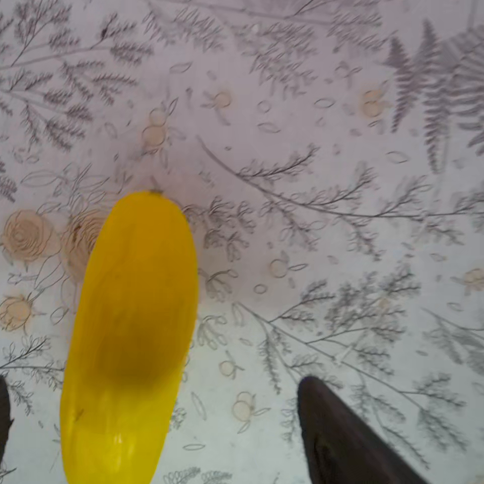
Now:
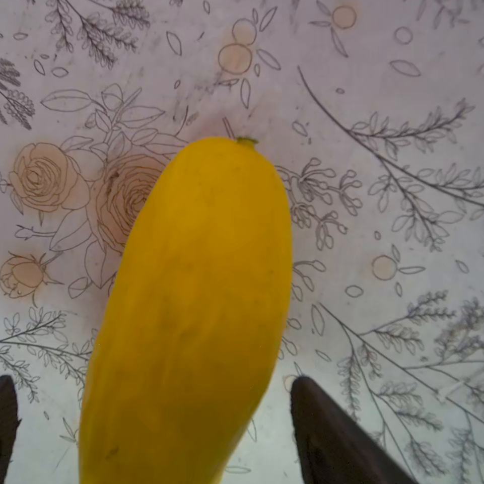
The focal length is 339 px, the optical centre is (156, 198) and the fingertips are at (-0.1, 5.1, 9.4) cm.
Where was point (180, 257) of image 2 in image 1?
[115, 283]
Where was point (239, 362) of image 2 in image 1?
[164, 353]
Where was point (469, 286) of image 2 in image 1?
[341, 273]
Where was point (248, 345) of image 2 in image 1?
[169, 339]
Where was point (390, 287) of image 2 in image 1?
[285, 282]
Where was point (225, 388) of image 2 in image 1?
[155, 373]
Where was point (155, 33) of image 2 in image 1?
[97, 125]
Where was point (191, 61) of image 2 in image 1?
[124, 141]
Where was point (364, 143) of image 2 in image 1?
[250, 181]
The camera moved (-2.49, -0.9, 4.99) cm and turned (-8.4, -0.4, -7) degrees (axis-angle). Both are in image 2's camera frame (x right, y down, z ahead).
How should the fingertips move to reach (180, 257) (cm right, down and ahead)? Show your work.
Match in image 1: (115, 283)
Lens distortion: small
Corrected for the turn = (115, 283) rotated by (8.4, 0.4, 7) degrees = (112, 226)
Disparity in x = 112 − 180 = -68 px
Pixels from centre = 112 − 156 = -44 px
Depth = (focal length × move right − pixels from centre × move ahead) / disparity = (339 × (-2.49) − (-44) × 4.99) / (-68) = (-844.11 − (-219.56)) / (-68) = -624.55 / (-68) = 9.2 cm
Right of the camera = (x − centre x) × depth / focal length = (180 − 156) × 9.2 / 339 = 0.7 cm
Down from the camera = (y − centre y) × depth / focal length = (257 − 198) × 9.2 / 339 = 1.6 cm
Offset = (right, down, depth) − fingertips = (0.7, 1.6, 9.2) − (-0.1, 5.1, 9.4) = (0.8, -3.5, -0.2) cm
Between the fingers? no
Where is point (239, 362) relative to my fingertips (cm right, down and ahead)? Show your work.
Match in image 1: (164, 353)
Lens distortion: small
Corrected for the turn = (164, 353) rotated by (8.4, 0.4, 7) degrees = (151, 296)
Disparity in x = 151 − 239 = -88 px
Pixels from centre = 151 − 156 = -5 px
Depth = (focal length × move right − pixels from centre × move ahead) / disparity = (339 × (-2.49) − (-5) × 4.99) / (-88) = (-844.11 − (-24.95)) / (-88) = -819.16 / (-88) = 9.3 cm
Right of the camera ≈ 2.3 cm
Down from the camera ≈ 4.2 cm
Offset = (right, down, depth) − fingertips = (2.3, 4.2, 9.3) − (-0.1, 5.1, 9.4) = (2.4, -0.9, -0.1) cm
Between the fingers? maybe
